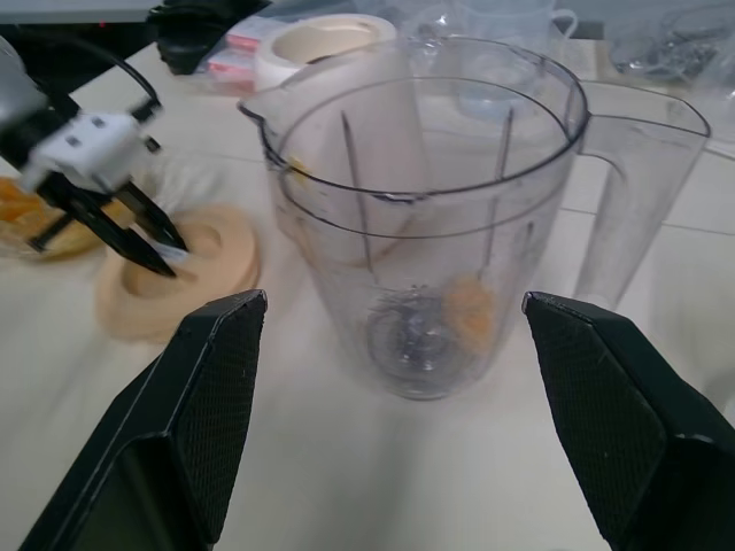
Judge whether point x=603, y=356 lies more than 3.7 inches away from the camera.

no

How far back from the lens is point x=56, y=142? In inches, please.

10.1 inches

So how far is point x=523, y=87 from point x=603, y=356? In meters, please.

0.168 meters

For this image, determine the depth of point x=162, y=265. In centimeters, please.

34.0 centimeters

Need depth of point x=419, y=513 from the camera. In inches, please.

9.3 inches

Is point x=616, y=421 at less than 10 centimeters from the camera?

yes

